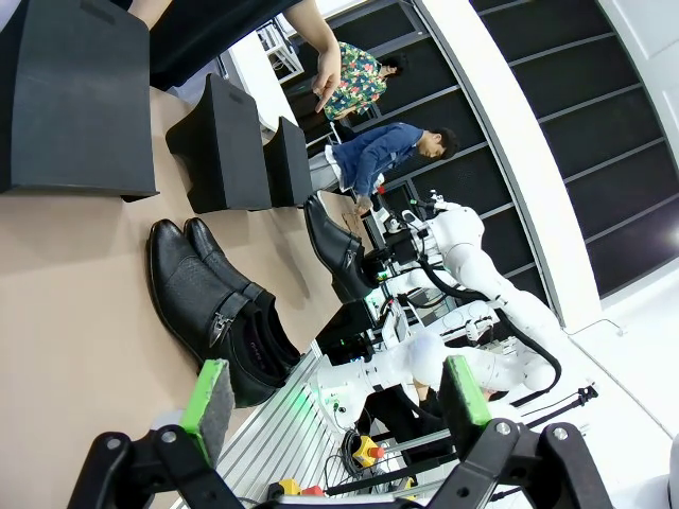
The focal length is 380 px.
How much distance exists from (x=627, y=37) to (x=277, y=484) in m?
5.897

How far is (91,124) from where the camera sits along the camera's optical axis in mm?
321

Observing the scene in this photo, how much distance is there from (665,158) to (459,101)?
3114 mm

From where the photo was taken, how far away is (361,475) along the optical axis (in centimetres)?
110.6

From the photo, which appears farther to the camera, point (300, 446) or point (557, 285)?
point (557, 285)

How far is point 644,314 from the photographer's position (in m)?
3.552

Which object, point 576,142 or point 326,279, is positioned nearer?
point 326,279

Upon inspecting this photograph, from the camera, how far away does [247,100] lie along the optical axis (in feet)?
2.380

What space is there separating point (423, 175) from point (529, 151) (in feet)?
4.698

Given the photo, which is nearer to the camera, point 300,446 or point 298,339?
point 298,339

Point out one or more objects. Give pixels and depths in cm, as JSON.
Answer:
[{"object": "silver buckle strap", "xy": [221, 327], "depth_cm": 43.9}]

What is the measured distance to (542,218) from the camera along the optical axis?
4310mm

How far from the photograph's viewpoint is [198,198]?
611 millimetres

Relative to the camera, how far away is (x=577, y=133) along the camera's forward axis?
4.098 m

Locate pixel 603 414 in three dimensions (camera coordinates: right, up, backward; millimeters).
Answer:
(2349, -1367, -2658)

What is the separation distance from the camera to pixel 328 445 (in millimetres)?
1023

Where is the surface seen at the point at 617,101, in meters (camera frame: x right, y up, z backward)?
(3.736, 2.134, -3.868)

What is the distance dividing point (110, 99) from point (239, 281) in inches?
11.78
